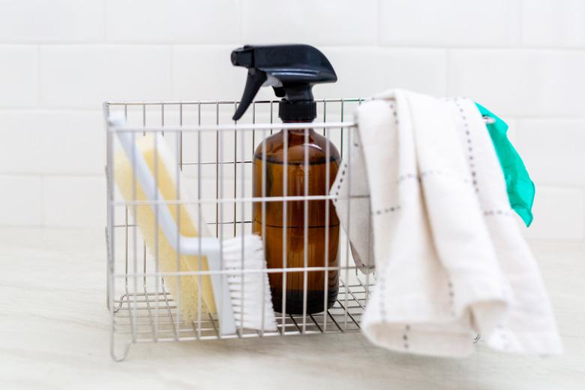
Query: Check which of the cellulose sponge seen at 150,224 and the point at 97,26 is farther from the camera.
Result: That would be the point at 97,26.
Query: In terms of distance from the camera, does the spray bottle seen at 295,177 exceed the folded towel seen at 438,232? Return a boolean.
Result: true
Query: Which of the two, the point at 8,12 or the scrub brush seen at 192,242, is further from the camera?
Result: I think the point at 8,12.
Query: Next: the point at 167,222 or the point at 121,61, which is closer to the camera?
Result: Should be the point at 167,222.
